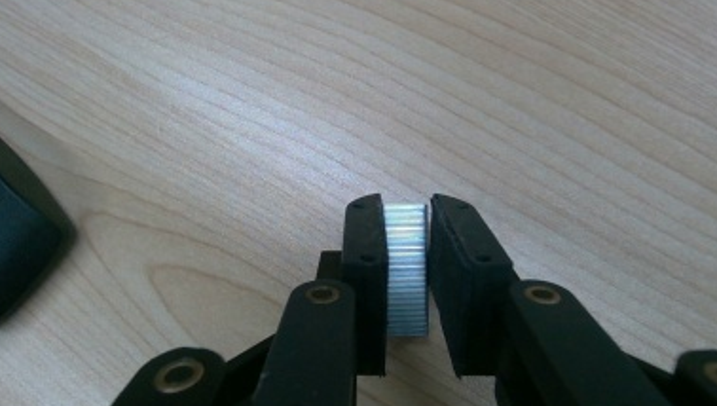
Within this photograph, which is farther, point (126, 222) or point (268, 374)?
point (126, 222)

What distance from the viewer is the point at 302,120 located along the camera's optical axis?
0.13m

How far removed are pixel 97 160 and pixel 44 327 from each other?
5.1cm

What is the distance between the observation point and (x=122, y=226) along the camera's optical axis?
12.5 cm

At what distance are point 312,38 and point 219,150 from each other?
0.154ft

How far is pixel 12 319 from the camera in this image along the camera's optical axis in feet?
0.40

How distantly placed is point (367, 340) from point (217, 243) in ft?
0.20

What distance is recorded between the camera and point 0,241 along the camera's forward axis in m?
0.11

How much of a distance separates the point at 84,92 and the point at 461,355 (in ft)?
0.46

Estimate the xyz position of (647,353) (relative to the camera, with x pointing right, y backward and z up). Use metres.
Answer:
(0.077, -0.107, -0.040)

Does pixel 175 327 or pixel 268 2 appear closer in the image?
pixel 175 327

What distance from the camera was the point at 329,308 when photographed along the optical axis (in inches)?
2.62

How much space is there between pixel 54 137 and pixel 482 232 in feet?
0.44

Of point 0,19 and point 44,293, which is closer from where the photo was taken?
point 44,293

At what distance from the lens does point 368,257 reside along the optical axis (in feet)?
0.25

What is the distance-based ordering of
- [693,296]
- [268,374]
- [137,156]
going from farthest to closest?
[137,156]
[693,296]
[268,374]

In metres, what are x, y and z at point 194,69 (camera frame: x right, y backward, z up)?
(-0.053, -0.135, 0.043)

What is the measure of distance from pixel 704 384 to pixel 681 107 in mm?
101

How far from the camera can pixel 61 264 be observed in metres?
0.12

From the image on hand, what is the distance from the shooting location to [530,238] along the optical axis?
4.55 inches

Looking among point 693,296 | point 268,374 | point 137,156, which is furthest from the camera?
point 137,156

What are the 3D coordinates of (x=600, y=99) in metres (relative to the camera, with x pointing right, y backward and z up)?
(0.074, -0.123, 0.032)

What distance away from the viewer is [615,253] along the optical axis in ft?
0.37
